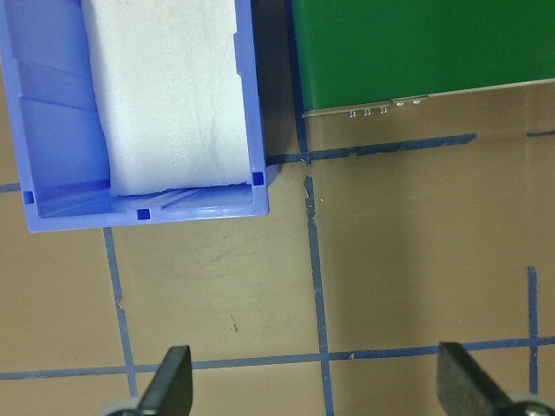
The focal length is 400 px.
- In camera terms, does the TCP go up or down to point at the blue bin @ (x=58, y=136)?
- up
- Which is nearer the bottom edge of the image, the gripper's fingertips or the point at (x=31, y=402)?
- the point at (x=31, y=402)
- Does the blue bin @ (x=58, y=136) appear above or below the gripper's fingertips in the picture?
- above
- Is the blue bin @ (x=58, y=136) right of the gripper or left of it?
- left
